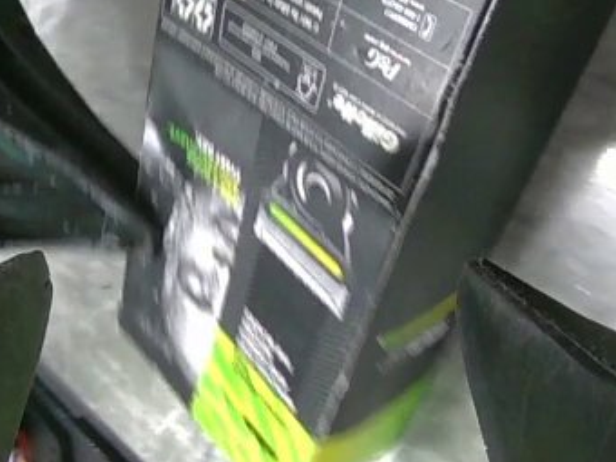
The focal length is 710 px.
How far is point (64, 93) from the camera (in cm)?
23.6
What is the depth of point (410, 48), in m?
0.139
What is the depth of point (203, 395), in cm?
23.7
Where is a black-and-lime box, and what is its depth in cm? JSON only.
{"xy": [377, 38], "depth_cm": 14.4}
